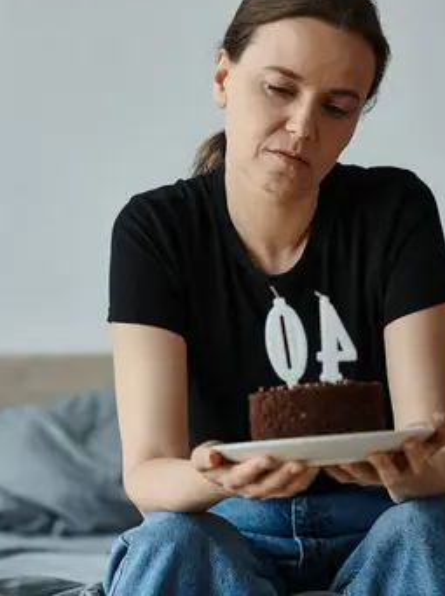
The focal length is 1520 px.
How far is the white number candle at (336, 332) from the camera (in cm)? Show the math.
Opposite edges: (326, 295), (328, 382)
Actual size: about 10.2 cm
Size in the image = sqrt((328 - 326)^2 + (382 - 295)^2) = 87 px
Distance from the camera = focal length * actual size / size in the image = 1520 * 10.2 / 87 = 178.2 cm
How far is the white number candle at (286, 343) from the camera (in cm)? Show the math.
Opposite edges: (276, 291), (288, 386)
Actual size: about 11.3 cm
Size in the image = sqrt((288 - 276)^2 + (386 - 291)^2) = 96 px
Distance from the camera = focal length * actual size / size in the image = 1520 * 11.3 / 96 = 178.9 cm
